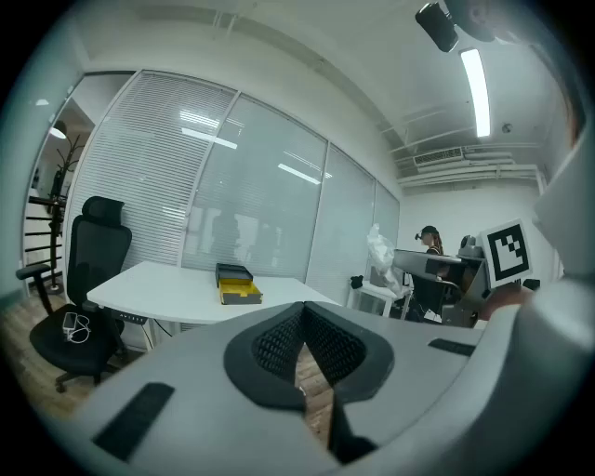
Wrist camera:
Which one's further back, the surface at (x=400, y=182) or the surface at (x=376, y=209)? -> surface at (x=400, y=182)
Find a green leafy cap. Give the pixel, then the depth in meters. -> no green leafy cap in view
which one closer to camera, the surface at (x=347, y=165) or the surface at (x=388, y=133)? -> surface at (x=347, y=165)
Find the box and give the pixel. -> (x=238, y=284)
